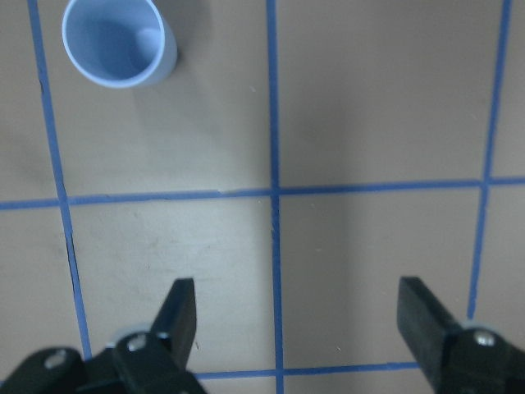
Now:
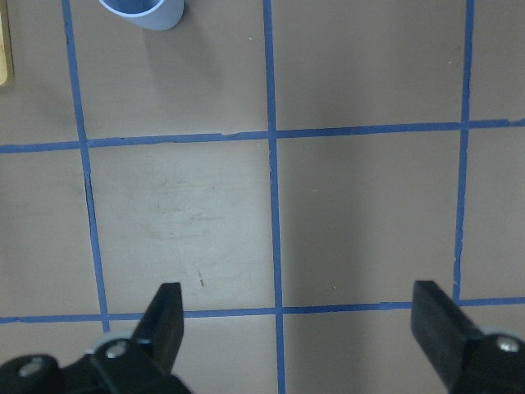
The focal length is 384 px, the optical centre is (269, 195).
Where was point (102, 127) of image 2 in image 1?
[83, 183]
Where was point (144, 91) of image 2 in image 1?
[131, 144]
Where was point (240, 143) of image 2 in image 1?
[239, 201]
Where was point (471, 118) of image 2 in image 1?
[492, 175]
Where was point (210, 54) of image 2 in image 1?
[205, 104]
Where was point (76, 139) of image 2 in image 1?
[55, 196]
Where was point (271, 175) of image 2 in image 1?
[273, 234]
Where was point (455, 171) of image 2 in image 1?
[472, 230]
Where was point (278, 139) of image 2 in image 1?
[281, 197]
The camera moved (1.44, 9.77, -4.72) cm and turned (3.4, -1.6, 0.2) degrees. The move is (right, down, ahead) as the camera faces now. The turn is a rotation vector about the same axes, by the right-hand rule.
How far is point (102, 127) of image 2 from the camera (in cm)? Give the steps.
Match in image 1: (83, 183)
Lens distortion: small
Corrected for the turn = (83, 183) rotated by (-3.4, 1.6, -0.2) degrees = (96, 206)
Parallax in y = 206 − 127 = 79 px
Pixels from centre = 206 − 195 = 11 px
Depth = (focal length × move down − pixels from centre × move ahead) / parallax = (384 × 9.77 − 11 × (-4.72)) / 79 = (3751.68 − (-51.92)) / 79 = 3803.6 / 79 = 48.1 cm
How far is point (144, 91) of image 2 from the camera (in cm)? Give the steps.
Match in image 1: (131, 144)
Lens distortion: small
Corrected for the turn = (131, 144) rotated by (-3.4, 1.6, -0.2) degrees = (144, 168)
Parallax in y = 168 − 91 = 77 px
Pixels from centre = 168 − 195 = -27 px
Depth = (focal length × move down − pixels from centre × move ahead) / parallax = (384 × 9.77 − (-27) × (-4.72)) / 77 = (3751.68 − 127.44) / 77 = 3624.24 / 77 = 47.1 cm
